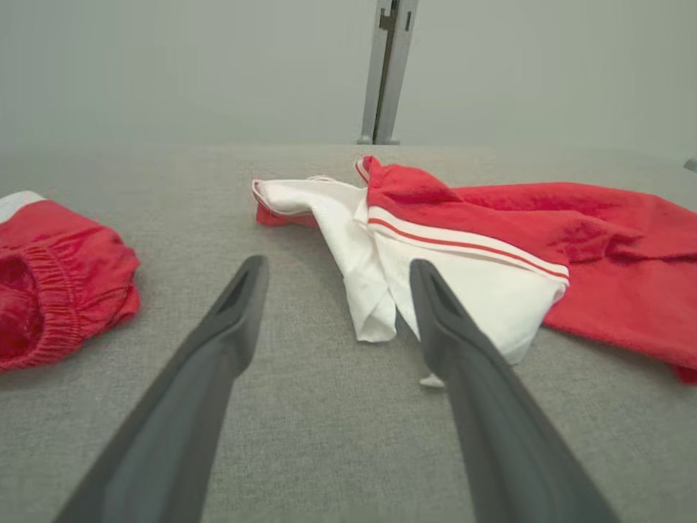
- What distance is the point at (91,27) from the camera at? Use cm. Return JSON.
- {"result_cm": 58.6}
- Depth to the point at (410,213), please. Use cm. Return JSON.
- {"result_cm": 25.0}
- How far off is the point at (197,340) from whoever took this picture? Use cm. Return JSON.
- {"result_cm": 7.2}
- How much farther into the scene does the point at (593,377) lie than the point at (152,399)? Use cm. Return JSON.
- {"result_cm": 16.6}
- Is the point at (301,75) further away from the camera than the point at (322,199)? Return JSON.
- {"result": true}
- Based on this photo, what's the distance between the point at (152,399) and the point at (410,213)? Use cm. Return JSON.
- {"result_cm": 21.3}
